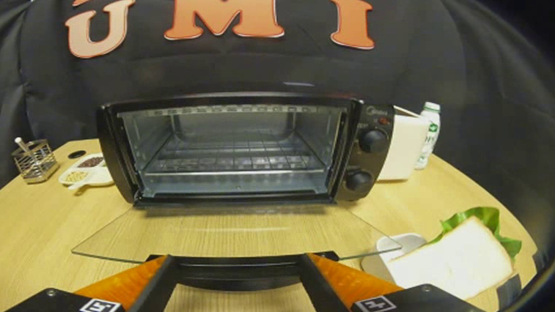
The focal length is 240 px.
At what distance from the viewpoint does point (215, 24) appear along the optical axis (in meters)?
0.613

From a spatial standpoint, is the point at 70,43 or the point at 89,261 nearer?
the point at 89,261

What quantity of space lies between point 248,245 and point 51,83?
1.023 metres

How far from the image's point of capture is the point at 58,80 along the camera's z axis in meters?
0.594

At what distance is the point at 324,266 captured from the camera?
127 millimetres

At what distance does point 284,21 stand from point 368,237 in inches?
27.37

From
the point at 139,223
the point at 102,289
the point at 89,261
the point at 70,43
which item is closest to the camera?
the point at 102,289

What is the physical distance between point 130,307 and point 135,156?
0.264 m

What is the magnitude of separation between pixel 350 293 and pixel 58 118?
3.667ft

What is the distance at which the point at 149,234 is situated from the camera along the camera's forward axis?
0.896 feet

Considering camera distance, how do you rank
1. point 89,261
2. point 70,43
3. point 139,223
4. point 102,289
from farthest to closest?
point 70,43 → point 139,223 → point 89,261 → point 102,289

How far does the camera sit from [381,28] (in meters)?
0.669

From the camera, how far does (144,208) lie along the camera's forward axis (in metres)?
0.323

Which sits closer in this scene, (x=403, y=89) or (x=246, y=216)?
(x=246, y=216)

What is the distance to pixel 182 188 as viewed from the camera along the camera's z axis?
0.339 m

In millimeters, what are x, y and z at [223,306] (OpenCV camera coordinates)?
(-47, 167, 185)

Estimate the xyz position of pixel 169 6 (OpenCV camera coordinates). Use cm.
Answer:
(-30.3, -55.7, 55.6)

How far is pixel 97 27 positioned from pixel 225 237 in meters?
0.882

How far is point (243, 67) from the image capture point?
27.51 inches

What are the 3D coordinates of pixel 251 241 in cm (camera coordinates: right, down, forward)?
(-3.0, 12.3, 28.3)

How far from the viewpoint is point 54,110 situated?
25.54 inches

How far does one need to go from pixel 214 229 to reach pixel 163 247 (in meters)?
0.073

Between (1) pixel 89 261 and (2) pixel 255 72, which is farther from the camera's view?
(2) pixel 255 72
